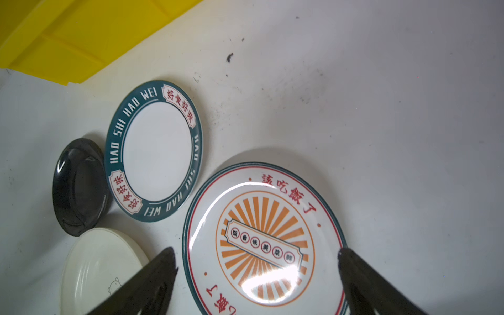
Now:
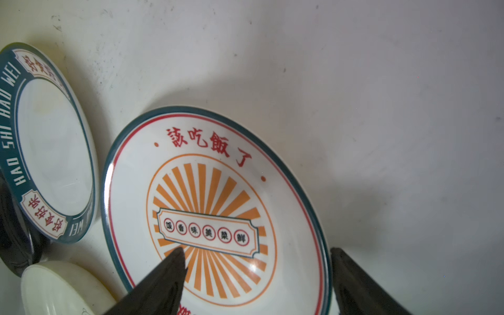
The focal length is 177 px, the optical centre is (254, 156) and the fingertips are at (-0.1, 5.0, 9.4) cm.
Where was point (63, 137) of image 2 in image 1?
[171, 146]
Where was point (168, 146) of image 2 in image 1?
[258, 183]
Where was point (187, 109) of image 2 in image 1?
[284, 170]
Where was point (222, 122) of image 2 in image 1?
[305, 185]
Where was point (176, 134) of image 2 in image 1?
[268, 179]
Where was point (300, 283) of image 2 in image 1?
[323, 299]
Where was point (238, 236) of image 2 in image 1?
[287, 255]
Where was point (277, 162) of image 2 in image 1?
[334, 220]
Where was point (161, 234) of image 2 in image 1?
[225, 237]
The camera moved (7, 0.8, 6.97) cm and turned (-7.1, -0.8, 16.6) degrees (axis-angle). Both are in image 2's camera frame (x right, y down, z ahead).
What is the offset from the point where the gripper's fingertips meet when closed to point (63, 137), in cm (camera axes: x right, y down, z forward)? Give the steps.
In image 1: (171, 146)
Lens distortion: small
With the camera's turn undone = (171, 146) rotated by (7.1, 0.8, -16.6) degrees = (171, 148)
Disparity in x = 171 - 63 = 108 px
Pixels from centre = 171 - 254 = -83 px
Depth = (focal length × move right - pixels from centre × move ahead) / disparity = (177 × 7 - (-83) × 6.97) / 108 = (1239 - (-578.51)) / 108 = 1817.51 / 108 = 16.8 cm
Right of the camera ≈ -18.3 cm
Down from the camera ≈ -1.7 cm
Offset = (right, down, depth) - fingertips = (-18.3, -1.7, 16.8) - (-0.1, 5.0, 9.4) = (-18.2, -6.7, 7.4) cm
Between the fingers? no
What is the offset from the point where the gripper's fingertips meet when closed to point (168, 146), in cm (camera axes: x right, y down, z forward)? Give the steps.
In image 1: (258, 183)
Lens distortion: small
With the camera's turn undone = (258, 183) rotated by (7.1, 0.8, -16.6) degrees = (265, 159)
Disparity in x = 265 - 168 = 97 px
Pixels from centre = 265 - 254 = 11 px
Depth = (focal length × move right - pixels from centre × move ahead) / disparity = (177 × 7 - 11 × 6.97) / 97 = (1239 - 76.67) / 97 = 1162.33 / 97 = 12.0 cm
Right of the camera = (x - centre x) × depth / focal length = (168 - 254) × 12.0 / 177 = -5.8 cm
Down from the camera = (y - centre y) × depth / focal length = (146 - 156) × 12.0 / 177 = -0.7 cm
Offset = (right, down, depth) - fingertips = (-5.8, -0.7, 12.0) - (-0.1, 5.0, 9.4) = (-5.7, -5.7, 2.6) cm
Between the fingers? no
